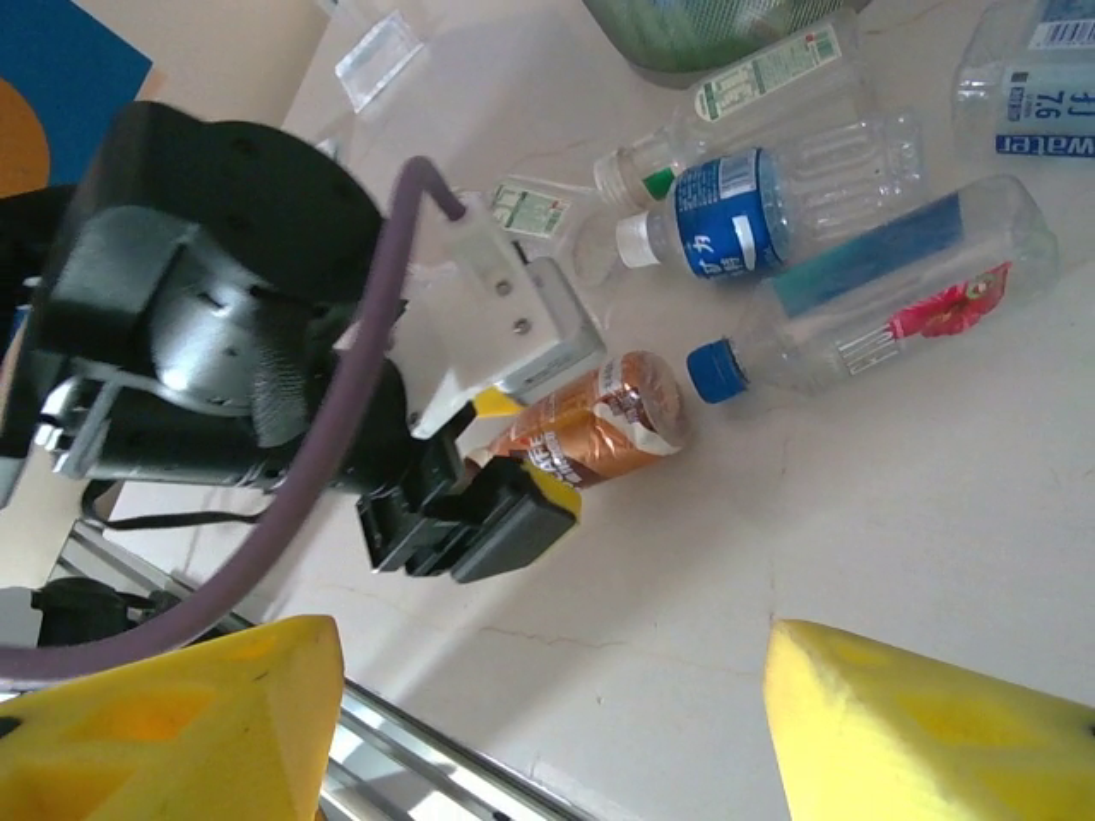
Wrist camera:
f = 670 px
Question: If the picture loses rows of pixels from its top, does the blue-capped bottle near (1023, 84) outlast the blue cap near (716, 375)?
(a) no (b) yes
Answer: (a)

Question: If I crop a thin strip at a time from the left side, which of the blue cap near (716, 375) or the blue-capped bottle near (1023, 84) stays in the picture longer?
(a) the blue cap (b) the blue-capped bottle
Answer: (b)

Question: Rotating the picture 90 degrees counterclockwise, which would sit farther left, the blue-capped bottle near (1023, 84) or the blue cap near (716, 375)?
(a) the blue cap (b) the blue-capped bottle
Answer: (b)

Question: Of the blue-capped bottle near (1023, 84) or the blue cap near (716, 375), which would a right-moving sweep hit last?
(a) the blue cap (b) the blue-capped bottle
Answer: (b)

